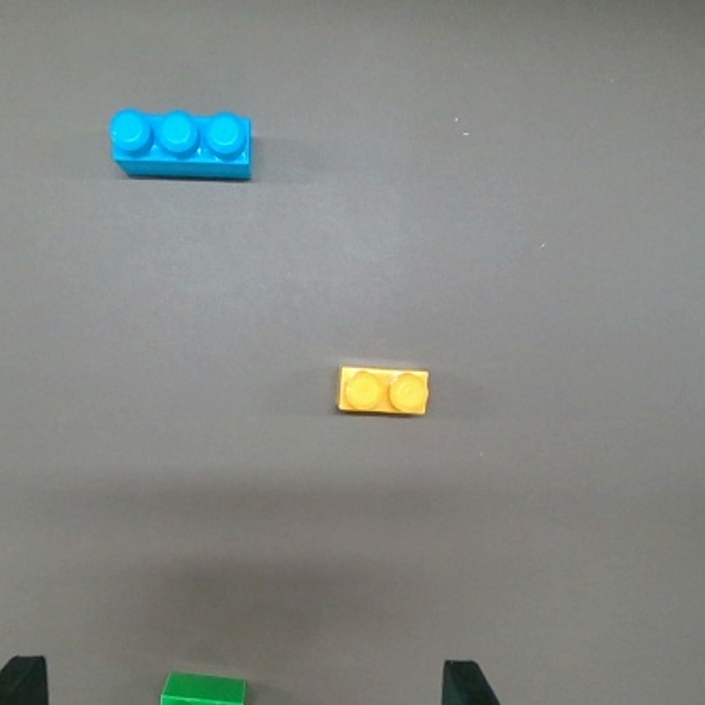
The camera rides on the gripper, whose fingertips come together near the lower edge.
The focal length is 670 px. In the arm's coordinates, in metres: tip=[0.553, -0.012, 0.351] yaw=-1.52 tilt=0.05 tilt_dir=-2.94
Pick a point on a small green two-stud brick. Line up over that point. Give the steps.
Small green two-stud brick: pixel (199, 704)
Spot straight below the gripper: (274, 441)
Error right in the image ≈ -0.059 m
Error up in the image ≈ -0.192 m
Image right, in the arm's axes = (cos(yaw), sin(yaw)) = (cos(-1.52), sin(-1.52)) = (0.051, -0.999)
Image up, in the arm's axes = (-sin(yaw), cos(yaw)) = (0.999, 0.051)
Move = error right × image right + error up × image up = -0.059 × (0.051, -0.999) + (-0.192) × (0.999, 0.051) = (-0.195, 0.049) m
Goal = tip + move = (0.553, -0.012) + (-0.195, 0.049) = (0.358, 0.037) m
Length of the move = √((-0.195)² + 0.049²) = 0.201 m
Lined up before moving (within 0.02 m)? 0.201 ≥ 0.02, so no
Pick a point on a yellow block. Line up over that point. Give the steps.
Yellow block: pixel (367, 389)
Spot straight below the gripper: (274, 441)
Error right in the image ≈ 0.067 m
Error up in the image ≈ 0.042 m
Image right, in the arm's axes = (cos(yaw), sin(yaw)) = (cos(-1.52), sin(-1.52)) = (0.051, -0.999)
Image up, in the arm's axes = (-sin(yaw), cos(yaw)) = (0.999, 0.051)
Move = error right × image right + error up × image up = 0.067 × (0.051, -0.999) + 0.042 × (0.999, 0.051) = (0.045, -0.065) m
Goal = tip + move = (0.553, -0.012) + (0.045, -0.065) = (0.598, -0.077) m
Length of the move = √(0.045² + (-0.065)²) = 0.079 m
Lined up before moving (within 0.02 m)? 0.079 ≥ 0.02, so no
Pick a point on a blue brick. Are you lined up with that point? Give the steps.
Blue brick: pixel (175, 146)
Spot straight below the gripper: (274, 441)
Error right in the image ≈ -0.062 m
Error up in the image ≈ 0.208 m
Image right, in the arm's axes = (cos(yaw), sin(yaw)) = (cos(-1.52), sin(-1.52)) = (0.051, -0.999)
Image up, in the arm's axes = (-sin(yaw), cos(yaw)) = (0.999, 0.051)
Move = error right × image right + error up × image up = -0.062 × (0.051, -0.999) + 0.208 × (0.999, 0.051) = (0.205, 0.073) m
Goal = tip + move = (0.553, -0.012) + (0.205, 0.073) = (0.758, 0.061) m
Length of the move = √(0.205² + 0.073²) = 0.218 m
Lined up (within 0.02 m)? 0.218 ≥ 0.02, so no
